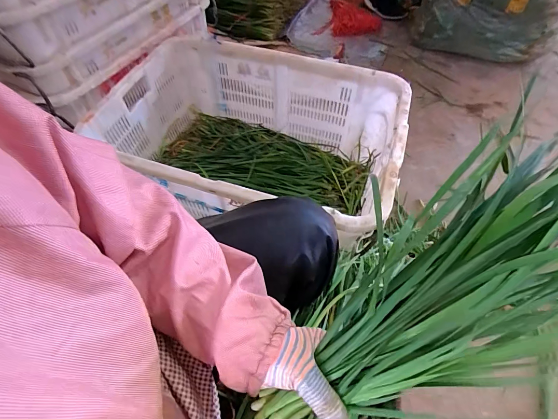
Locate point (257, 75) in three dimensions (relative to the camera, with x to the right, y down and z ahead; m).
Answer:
(-0.062, -0.385, 0.884)

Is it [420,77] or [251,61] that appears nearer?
[251,61]

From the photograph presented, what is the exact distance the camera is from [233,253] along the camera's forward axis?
37.7 cm

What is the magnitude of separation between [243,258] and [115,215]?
5.98 inches

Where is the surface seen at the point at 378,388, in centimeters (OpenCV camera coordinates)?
(9.0, 16.1, 27.5)

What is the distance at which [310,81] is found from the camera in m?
0.852

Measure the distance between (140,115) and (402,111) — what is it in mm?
664

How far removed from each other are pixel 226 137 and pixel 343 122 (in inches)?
14.20

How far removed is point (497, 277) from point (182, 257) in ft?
0.923

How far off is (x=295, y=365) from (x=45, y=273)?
8.29 inches

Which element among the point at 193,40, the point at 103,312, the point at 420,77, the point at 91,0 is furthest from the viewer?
the point at 420,77

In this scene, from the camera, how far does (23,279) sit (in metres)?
0.182

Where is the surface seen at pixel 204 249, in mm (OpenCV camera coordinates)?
(-81, 43, 331)

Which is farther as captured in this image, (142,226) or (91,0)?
(91,0)

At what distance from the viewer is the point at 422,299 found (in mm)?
271

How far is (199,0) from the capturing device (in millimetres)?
943

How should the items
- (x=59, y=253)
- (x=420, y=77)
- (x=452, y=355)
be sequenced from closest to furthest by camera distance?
(x=59, y=253) → (x=452, y=355) → (x=420, y=77)

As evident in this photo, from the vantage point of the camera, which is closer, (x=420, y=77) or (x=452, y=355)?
(x=452, y=355)

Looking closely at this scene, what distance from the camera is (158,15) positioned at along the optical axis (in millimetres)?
857

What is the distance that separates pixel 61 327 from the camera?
0.641ft

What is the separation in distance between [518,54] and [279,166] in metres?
1.440

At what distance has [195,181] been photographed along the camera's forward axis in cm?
58.1

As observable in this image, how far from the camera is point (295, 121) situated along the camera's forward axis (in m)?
0.976
